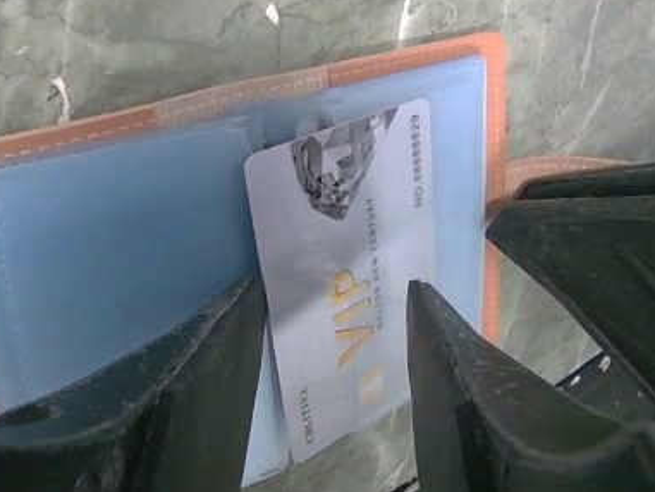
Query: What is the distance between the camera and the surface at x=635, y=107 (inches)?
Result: About 9.1 in from the camera.
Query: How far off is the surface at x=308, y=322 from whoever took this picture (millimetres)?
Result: Maybe 166 mm.
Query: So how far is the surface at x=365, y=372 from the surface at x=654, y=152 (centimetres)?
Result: Roughly 14.7 cm.
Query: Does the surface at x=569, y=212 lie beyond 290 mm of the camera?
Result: no
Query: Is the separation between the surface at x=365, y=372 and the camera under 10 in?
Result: yes
